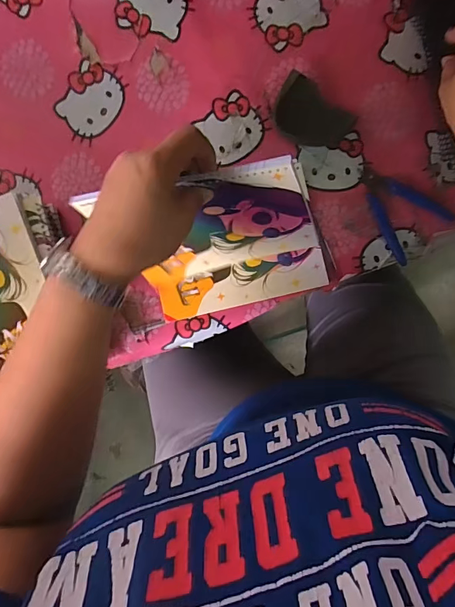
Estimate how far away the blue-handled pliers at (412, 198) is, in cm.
46.5
